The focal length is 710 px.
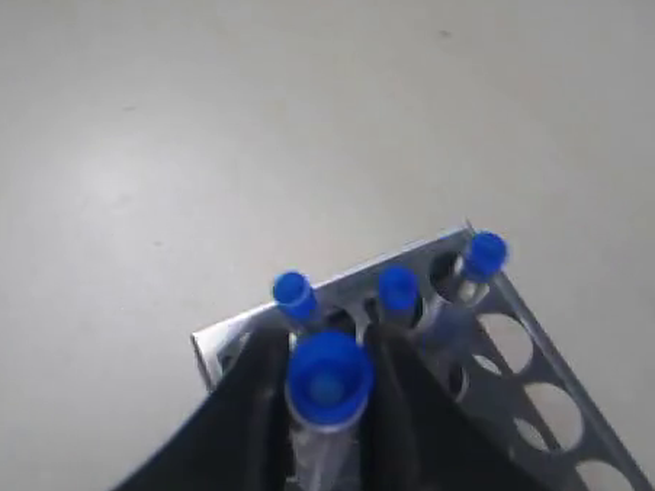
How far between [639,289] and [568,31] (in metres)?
0.19

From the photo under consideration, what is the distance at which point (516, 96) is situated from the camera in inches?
16.67

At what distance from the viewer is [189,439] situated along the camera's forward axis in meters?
0.08

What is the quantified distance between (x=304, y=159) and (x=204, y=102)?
75 mm

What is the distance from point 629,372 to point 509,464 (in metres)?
0.28

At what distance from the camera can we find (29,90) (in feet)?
1.38

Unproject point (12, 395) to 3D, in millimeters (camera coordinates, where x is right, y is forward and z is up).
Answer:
(-136, 319, -64)

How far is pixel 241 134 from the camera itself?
15.94 inches

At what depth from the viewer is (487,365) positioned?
235mm

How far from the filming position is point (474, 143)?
0.40 metres

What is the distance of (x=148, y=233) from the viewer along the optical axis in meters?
0.37

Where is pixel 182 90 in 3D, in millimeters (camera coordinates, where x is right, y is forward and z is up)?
(-87, 425, 93)

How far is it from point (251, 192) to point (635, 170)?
21.0cm

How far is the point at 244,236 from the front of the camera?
0.37 meters

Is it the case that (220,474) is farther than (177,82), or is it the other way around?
(177,82)

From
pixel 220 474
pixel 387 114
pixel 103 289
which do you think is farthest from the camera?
pixel 387 114

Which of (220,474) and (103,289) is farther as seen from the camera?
(103,289)

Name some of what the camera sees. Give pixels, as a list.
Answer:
- clear blue-capped tube (330, 378)
